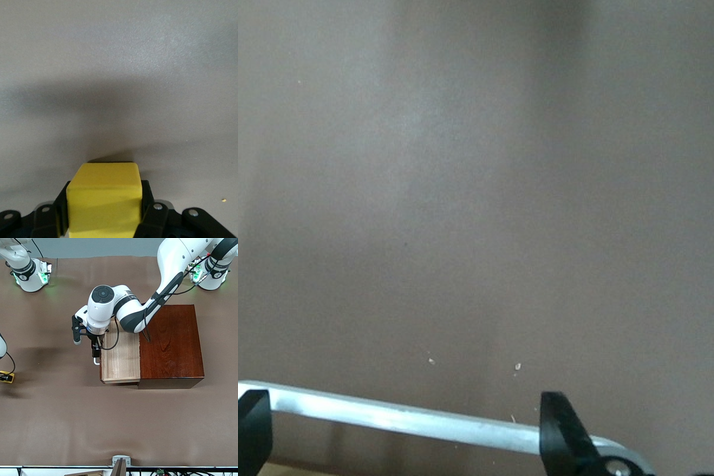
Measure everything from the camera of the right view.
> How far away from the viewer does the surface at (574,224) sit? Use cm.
30.0 centimetres.
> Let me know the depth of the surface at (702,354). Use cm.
29.3 centimetres.
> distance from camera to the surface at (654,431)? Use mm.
288 millimetres.
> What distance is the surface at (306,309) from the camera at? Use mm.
293 millimetres.
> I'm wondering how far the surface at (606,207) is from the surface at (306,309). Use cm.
20.7 centimetres.
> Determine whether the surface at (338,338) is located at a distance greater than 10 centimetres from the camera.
Yes.
